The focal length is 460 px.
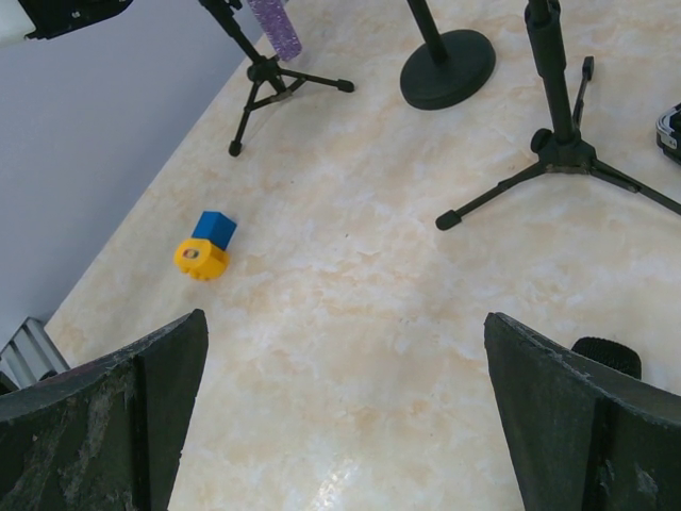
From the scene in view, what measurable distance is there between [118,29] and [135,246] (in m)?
0.327

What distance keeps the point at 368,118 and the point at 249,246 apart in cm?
21.1

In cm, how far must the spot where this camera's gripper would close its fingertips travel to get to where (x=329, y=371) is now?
28.4

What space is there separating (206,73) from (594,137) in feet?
2.140

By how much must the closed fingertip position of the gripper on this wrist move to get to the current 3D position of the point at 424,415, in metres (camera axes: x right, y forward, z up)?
(0.064, 0.208, -0.104)

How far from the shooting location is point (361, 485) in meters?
0.355

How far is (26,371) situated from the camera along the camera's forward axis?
2.209 feet

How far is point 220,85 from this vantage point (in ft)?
2.734

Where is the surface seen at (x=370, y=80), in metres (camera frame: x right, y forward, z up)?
(0.040, 0.592, 0.225)

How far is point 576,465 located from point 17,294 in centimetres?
83.2

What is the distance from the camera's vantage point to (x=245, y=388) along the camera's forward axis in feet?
1.508

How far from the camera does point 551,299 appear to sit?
348 millimetres

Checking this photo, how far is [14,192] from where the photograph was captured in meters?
0.672

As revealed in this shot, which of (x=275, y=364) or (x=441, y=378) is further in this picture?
(x=275, y=364)

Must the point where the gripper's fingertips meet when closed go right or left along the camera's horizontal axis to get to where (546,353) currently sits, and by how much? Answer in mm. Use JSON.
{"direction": "right", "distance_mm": 45}

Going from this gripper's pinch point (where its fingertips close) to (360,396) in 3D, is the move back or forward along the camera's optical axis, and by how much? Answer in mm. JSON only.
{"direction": "forward", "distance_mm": 243}

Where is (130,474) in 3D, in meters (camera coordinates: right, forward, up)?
(-0.044, 0.097, -0.046)

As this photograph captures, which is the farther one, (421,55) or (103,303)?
(103,303)

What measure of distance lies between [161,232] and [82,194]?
0.567ft

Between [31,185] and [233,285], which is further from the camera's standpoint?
[31,185]

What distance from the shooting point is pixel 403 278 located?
425mm

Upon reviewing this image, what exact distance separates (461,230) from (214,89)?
23.42 inches

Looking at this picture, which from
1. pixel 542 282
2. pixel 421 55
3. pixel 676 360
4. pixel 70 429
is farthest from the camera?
pixel 421 55

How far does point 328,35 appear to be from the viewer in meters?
0.697

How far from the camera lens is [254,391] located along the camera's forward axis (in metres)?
0.452

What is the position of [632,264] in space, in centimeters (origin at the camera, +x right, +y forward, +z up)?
(21.7, 33.0, -0.7)

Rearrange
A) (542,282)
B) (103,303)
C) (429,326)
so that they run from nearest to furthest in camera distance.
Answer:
(542,282) → (429,326) → (103,303)
